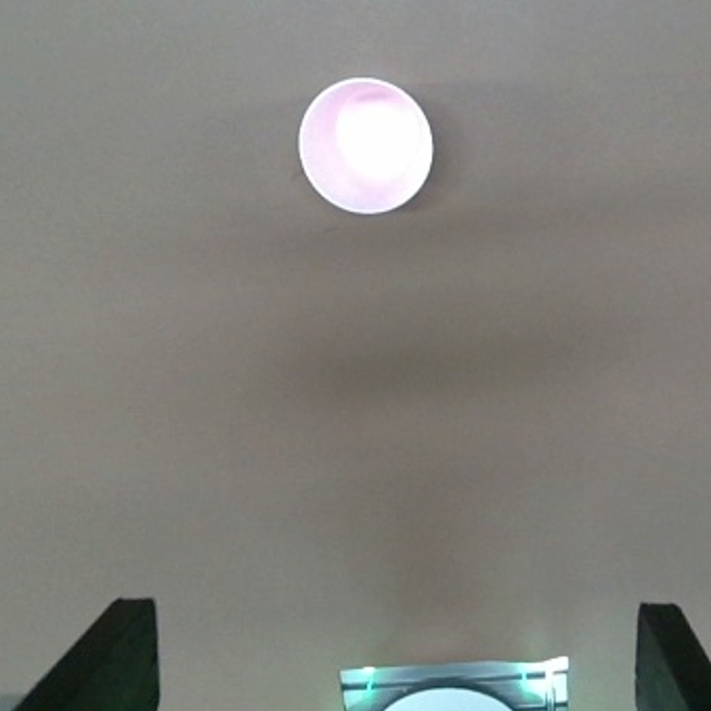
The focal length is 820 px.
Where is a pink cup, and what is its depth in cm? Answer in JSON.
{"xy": [365, 145], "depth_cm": 51.9}
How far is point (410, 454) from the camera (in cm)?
62.6
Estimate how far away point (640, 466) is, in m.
0.631
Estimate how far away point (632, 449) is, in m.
0.627
